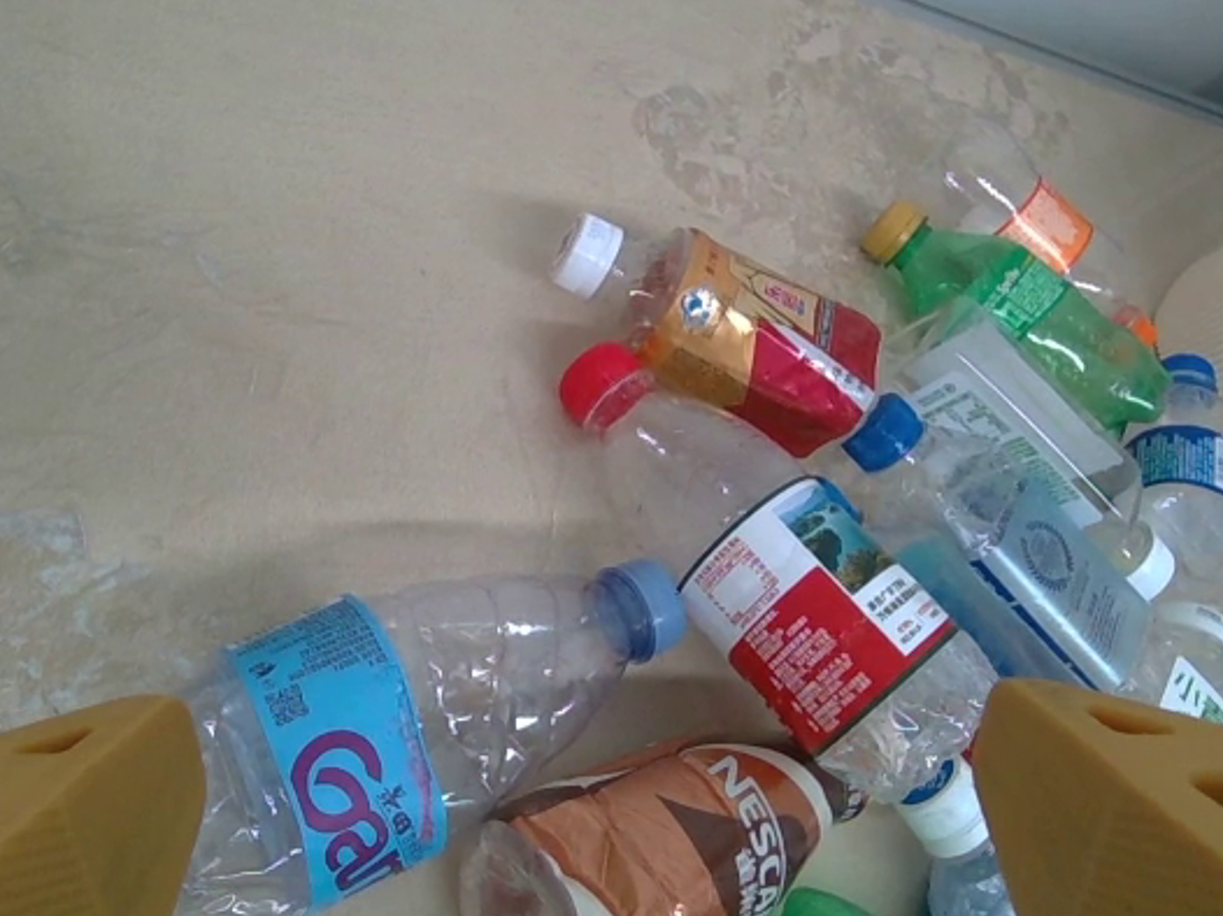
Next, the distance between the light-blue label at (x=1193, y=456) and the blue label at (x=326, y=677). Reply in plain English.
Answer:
roughly 0.434 m
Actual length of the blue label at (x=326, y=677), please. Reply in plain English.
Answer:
That's around 0.067 m.
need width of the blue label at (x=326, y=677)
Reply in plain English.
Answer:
That'd be about 0.035 m.
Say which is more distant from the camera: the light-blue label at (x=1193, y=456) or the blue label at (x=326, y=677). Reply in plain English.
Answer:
I'd go with the light-blue label.
